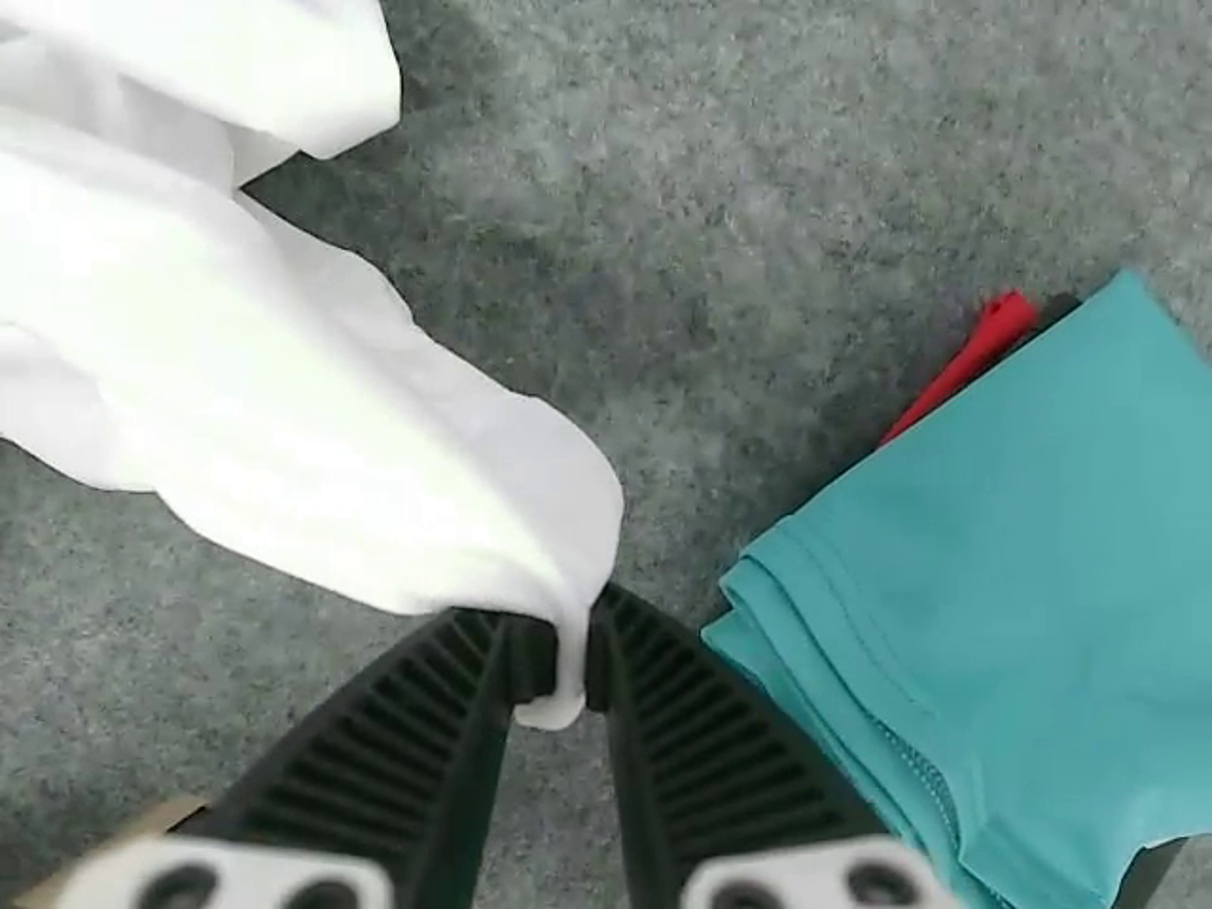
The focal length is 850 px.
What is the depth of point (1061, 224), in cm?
29.2
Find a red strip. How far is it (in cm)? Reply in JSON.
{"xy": [957, 370], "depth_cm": 27.9}
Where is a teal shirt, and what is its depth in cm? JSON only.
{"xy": [1004, 567], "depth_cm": 24.4}
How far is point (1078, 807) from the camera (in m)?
0.243
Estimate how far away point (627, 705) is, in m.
0.103
